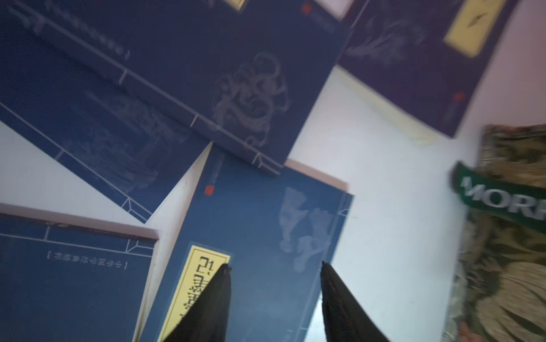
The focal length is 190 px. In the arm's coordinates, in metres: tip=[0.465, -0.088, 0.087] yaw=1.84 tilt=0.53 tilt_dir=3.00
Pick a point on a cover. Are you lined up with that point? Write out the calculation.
Cover: pixel (262, 222)
Going straight down, the gripper lands at: (256, 234)
Error right in the picture ≈ 0.006 m
Error up in the picture ≈ 0.009 m
Picture right, in the arm's axes = (cos(yaw), sin(yaw)) = (cos(1.84), sin(1.84)) = (-0.266, 0.964)
Picture up, in the arm's axes = (-sin(yaw), cos(yaw)) = (-0.964, -0.266)
Move = error right × picture right + error up × picture up = 0.006 × (-0.266, 0.964) + 0.009 × (-0.964, -0.266) = (-0.010, 0.003) m
New position = tip + move = (0.465, -0.088) + (-0.010, 0.003) = (0.455, -0.085) m
Distance to move = √((-0.010)² + 0.003²) = 0.010 m
Lined up (within 0.02 m)? 0.010 < 0.02, so yes
